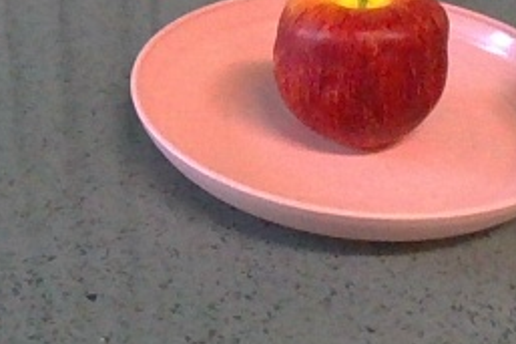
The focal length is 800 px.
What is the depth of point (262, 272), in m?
0.273
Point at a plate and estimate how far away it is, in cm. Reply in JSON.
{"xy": [510, 129], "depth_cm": 34.7}
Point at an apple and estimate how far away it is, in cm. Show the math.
Pixel: (360, 45)
Opposite edges: (275, 37), (444, 79)
Span in the image = √((444 - 275)² + (79 - 37)²) = 174 px
Real span ≈ 7.0 cm
Distance = focal length × real span / span in the image = 800 × 7.0 / 174 = 32.2 cm
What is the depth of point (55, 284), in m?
0.267
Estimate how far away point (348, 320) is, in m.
0.254
